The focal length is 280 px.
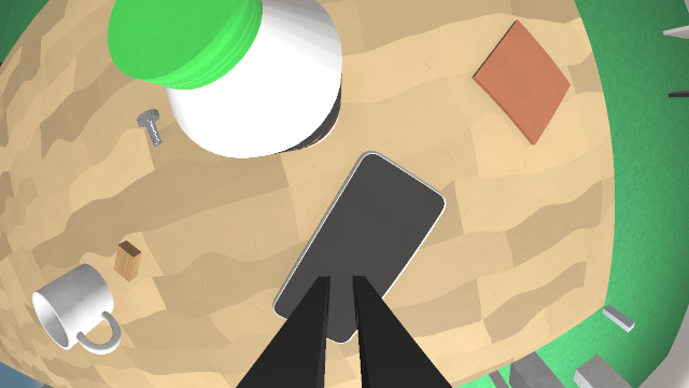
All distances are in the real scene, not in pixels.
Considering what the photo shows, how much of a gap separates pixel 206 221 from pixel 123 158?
3.95 inches

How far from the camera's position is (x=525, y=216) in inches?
7.98

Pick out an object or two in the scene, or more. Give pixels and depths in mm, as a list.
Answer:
- mug (76, 308): 158 mm
- block (127, 261): 190 mm
- phone (363, 238): 194 mm
- tile (523, 81): 177 mm
- bottle (253, 91): 60 mm
- bolt (149, 122): 170 mm

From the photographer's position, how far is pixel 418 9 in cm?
17.2

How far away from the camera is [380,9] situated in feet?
0.563

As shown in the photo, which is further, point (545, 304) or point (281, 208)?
point (545, 304)

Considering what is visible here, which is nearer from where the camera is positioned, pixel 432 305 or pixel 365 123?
pixel 365 123

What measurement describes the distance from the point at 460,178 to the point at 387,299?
0.112 metres

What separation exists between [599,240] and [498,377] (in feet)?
5.015

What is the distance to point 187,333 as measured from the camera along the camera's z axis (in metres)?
0.219

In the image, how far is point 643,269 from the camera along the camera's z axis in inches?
49.31

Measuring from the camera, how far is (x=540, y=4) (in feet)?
0.549

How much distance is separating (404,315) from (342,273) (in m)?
0.071

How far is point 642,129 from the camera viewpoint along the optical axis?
104.9cm

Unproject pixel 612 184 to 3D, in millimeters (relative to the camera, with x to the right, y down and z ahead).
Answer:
(289, -10, 200)

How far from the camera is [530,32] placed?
6.83 inches

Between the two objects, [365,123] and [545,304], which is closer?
[365,123]

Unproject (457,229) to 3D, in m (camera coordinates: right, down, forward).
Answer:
(0.088, 0.027, 0.203)
